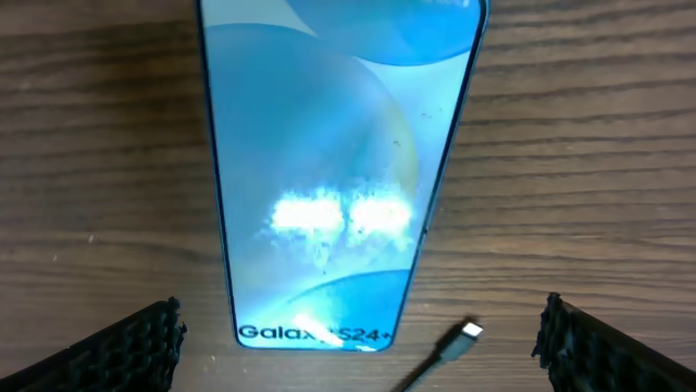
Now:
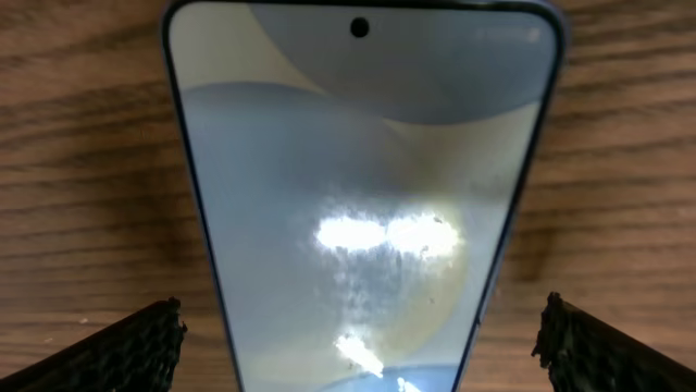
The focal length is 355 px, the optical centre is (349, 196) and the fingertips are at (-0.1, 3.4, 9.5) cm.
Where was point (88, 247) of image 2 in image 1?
[102, 168]
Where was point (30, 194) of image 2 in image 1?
[55, 116]
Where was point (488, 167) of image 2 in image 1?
[434, 101]
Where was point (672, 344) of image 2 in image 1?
[565, 255]
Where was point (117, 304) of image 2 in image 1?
[126, 223]
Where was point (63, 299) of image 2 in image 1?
[75, 219]
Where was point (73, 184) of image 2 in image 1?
[96, 108]
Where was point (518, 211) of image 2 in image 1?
[453, 141]
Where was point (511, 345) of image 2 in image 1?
[450, 258]
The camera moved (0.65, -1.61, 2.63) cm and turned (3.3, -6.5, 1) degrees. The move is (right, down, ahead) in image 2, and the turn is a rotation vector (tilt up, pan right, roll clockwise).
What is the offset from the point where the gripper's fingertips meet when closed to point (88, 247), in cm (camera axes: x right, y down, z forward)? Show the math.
Match in image 1: (102, 168)
Lens distortion: small
Corrected for the turn = (102, 168) rotated by (-3.3, 6.5, -1) degrees = (158, 193)
Parallax in x = 158 - 88 = 70 px
Pixels from centre = 158 - 349 = -191 px
Depth = (focal length * move right - pixels from centre * move ahead) / parallax = (355 * 0.65 - (-191) * 2.63) / 70 = (230.75 - (-502.33)) / 70 = 733.08 / 70 = 10.5 cm
Right of the camera = (x - centre x) * depth / focal length = (88 - 349) * 10.5 / 355 = -7.7 cm
Down from the camera = (y - centre y) * depth / focal length = (247 - 196) * 10.5 / 355 = 1.5 cm
Offset = (right, down, depth) - fingertips = (-7.7, 1.5, 10.5) - (-0.1, 3.4, 9.5) = (-7.6, -1.9, 1.0) cm
Between the fingers? no
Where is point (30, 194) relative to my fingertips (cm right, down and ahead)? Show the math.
Match in image 1: (55, 116)
Lens distortion: small
Corrected for the turn = (55, 116) rotated by (-3.3, 6.5, -1) degrees = (119, 147)
Parallax in x = 119 - 30 = 89 px
Pixels from centre = 119 - 349 = -230 px
Depth = (focal length * move right - pixels from centre * move ahead) / parallax = (355 * 0.65 - (-230) * 2.63) / 89 = (230.75 - (-604.9)) / 89 = 835.65 / 89 = 9.4 cm
Right of the camera = (x - centre x) * depth / focal length = (30 - 349) * 9.4 / 355 = -8.4 cm
Down from the camera = (y - centre y) * depth / focal length = (194 - 196) * 9.4 / 355 = -0.1 cm
Offset = (right, down, depth) - fingertips = (-8.4, -0.1, 9.4) - (-0.1, 3.4, 9.5) = (-8.3, -3.5, -0.1) cm
Between the fingers? no
